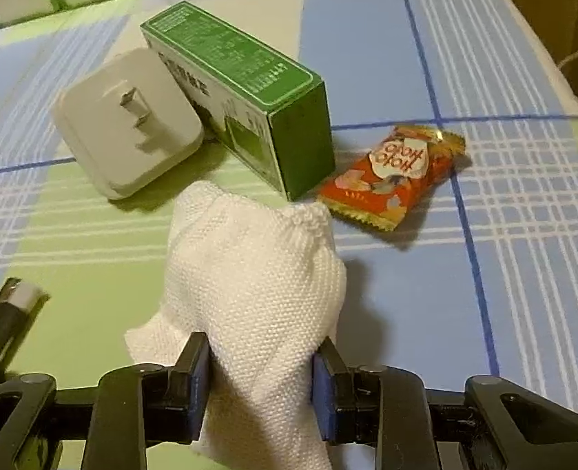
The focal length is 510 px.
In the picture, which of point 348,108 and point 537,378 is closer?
point 537,378

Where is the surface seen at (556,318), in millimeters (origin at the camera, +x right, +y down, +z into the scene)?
(106, 33, 184)

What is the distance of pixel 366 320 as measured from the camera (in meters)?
0.20

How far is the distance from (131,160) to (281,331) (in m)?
0.15

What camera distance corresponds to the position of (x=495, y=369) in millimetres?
176

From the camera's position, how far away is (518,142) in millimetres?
244

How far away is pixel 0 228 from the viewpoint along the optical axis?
262mm

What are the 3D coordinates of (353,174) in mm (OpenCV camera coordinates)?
(29, -27, 229)

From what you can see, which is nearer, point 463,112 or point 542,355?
point 542,355

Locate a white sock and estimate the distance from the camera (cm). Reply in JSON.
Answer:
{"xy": [262, 298], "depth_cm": 12.7}

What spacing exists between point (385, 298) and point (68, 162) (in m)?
0.20

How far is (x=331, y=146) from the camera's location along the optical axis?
238mm

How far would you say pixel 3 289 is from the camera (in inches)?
8.64

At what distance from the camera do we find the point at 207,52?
231 millimetres

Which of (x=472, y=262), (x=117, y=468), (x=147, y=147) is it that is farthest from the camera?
(x=147, y=147)

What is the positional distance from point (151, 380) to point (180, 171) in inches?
7.21

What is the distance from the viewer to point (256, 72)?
0.21 meters

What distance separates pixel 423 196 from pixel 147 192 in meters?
0.14
